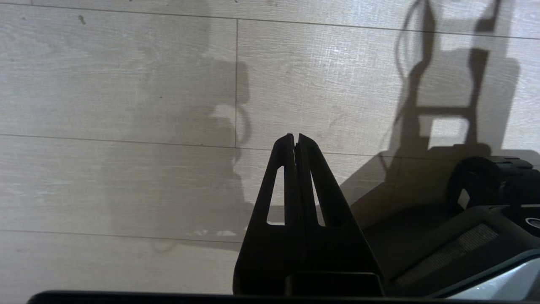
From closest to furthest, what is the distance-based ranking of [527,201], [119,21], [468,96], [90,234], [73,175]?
[527,201], [119,21], [468,96], [73,175], [90,234]

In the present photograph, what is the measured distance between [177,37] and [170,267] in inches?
17.23

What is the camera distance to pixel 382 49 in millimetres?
399

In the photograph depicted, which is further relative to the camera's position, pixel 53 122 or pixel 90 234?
pixel 90 234

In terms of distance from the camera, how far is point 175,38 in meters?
0.395

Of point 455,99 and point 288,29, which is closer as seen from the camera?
point 288,29

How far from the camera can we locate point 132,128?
0.446 metres

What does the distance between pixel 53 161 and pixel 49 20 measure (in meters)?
0.229

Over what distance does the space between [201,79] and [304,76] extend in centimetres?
15.7

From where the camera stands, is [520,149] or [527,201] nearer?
[527,201]

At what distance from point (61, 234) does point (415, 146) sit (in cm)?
67.6

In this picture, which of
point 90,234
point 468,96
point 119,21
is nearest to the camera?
point 119,21

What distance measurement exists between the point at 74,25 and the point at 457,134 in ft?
2.004

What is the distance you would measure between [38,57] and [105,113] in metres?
0.119

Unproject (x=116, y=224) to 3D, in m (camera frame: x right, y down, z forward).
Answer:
(-0.296, 0.133, 0.516)

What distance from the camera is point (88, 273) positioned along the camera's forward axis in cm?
56.3

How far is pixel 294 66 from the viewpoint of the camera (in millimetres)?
410

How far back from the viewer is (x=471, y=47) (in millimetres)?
398

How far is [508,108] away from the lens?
0.432 meters

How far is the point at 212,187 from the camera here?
486mm

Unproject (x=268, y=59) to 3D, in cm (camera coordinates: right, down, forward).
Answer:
(-0.5, -14.1, 40.6)

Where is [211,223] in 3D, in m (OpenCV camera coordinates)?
(-0.114, 0.129, 0.513)

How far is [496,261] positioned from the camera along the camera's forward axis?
24.7cm
